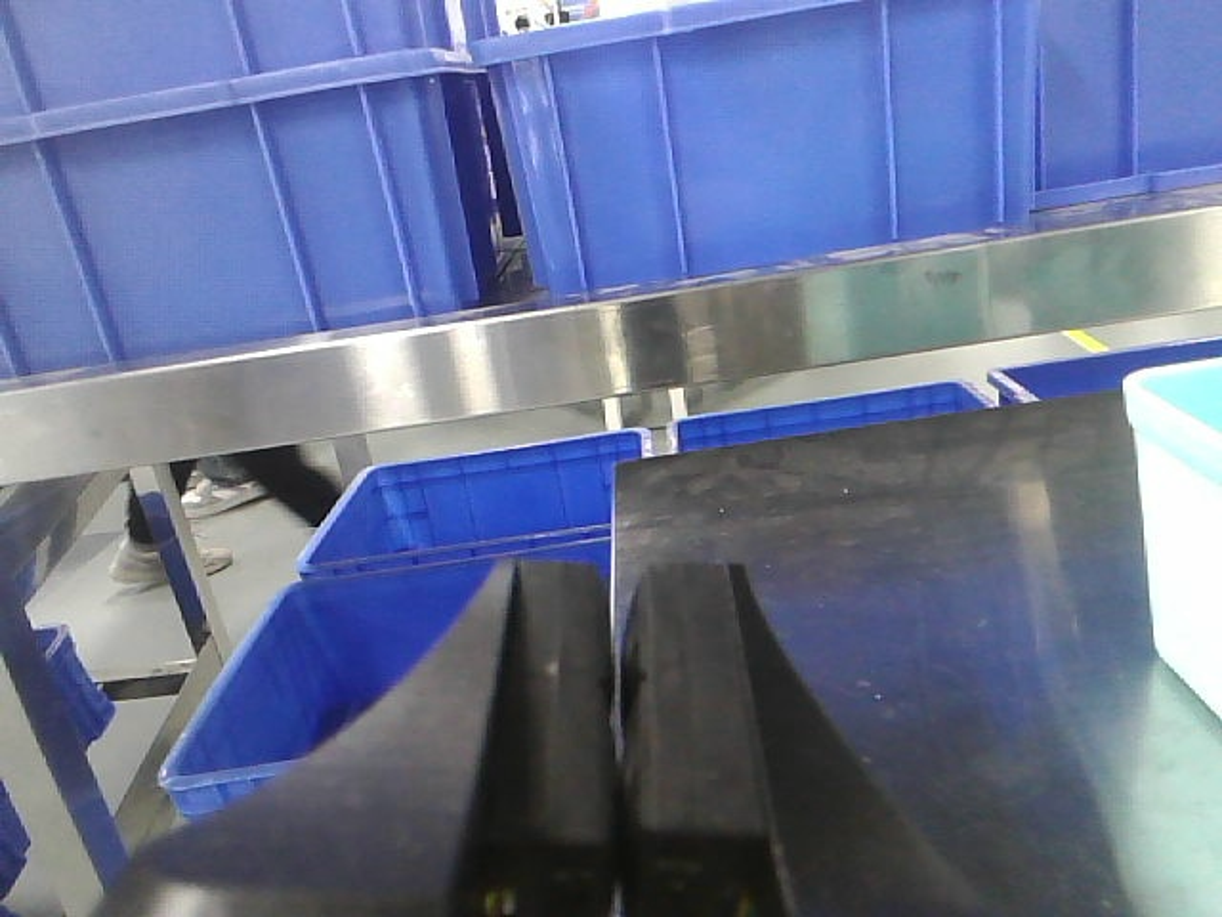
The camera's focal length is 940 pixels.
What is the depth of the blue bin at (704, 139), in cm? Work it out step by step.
Real size ≈ 32.1 cm
Endpoints: (512, 170), (1034, 87)
Size in the image = √((1034 − 512)² + (170 − 87)²) = 529 px
Depth = focal length × real size / size in the image = 940 × 32.1 / 529 = 57.0 cm
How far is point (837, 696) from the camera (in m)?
0.355
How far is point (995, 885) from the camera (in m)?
0.269
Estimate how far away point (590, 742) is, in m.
0.089
